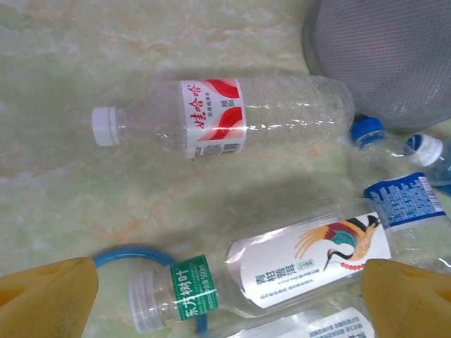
(1) Does the larger blue-labelled bottle seen at x=418, y=230 have to move left or right to be centred horizontally in the picture?
Solution: left
(2) Left or right: which way does the larger blue-labelled bottle seen at x=418, y=230 travel to reach the white-capped bottle seen at x=202, y=117 in this shot?
Solution: left
(3) To head to the larger blue-labelled bottle seen at x=418, y=230, should the white-capped bottle seen at x=202, y=117 move down or up in the image?
Solution: down
